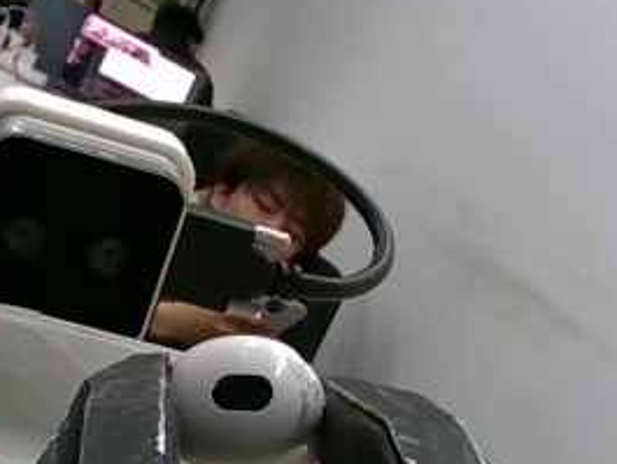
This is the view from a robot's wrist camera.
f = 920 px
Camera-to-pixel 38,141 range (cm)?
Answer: Estimated at 17.1 centimetres.
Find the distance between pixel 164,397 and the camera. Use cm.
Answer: 8.1 centimetres or so.
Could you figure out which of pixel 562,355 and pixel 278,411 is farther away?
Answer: Pixel 562,355.
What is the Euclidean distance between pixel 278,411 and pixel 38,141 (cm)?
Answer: I get 9.7 centimetres.
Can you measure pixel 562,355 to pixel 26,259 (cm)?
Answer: Somewhere around 101.5 centimetres.
